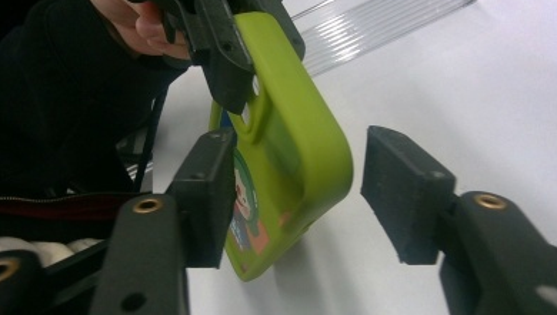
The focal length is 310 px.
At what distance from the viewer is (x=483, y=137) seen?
9.04 inches

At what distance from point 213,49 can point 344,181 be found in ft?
0.193

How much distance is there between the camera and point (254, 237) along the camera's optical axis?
14.4 cm

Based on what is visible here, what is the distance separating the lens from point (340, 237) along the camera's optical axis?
0.727ft

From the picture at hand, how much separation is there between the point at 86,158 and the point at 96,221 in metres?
0.116

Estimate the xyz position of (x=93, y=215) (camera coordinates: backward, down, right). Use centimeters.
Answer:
(-38.0, 7.2, -22.8)

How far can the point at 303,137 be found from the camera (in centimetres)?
8.5

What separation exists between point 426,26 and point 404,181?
1.032 ft

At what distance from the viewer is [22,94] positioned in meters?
0.255

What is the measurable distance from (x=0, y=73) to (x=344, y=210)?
29.7 centimetres

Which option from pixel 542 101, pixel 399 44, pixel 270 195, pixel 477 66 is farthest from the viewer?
pixel 399 44

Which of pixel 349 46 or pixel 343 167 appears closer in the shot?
pixel 343 167

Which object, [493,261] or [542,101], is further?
[542,101]

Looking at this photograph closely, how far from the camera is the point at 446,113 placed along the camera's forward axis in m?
0.254

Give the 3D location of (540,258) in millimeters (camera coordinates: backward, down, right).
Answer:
(-54, 18, 46)

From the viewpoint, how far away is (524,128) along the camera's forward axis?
223 mm

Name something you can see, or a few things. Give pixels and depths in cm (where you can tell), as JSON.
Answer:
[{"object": "case", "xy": [289, 144]}, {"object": "tray", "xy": [382, 23], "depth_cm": 35.4}]

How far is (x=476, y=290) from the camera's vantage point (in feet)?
0.204
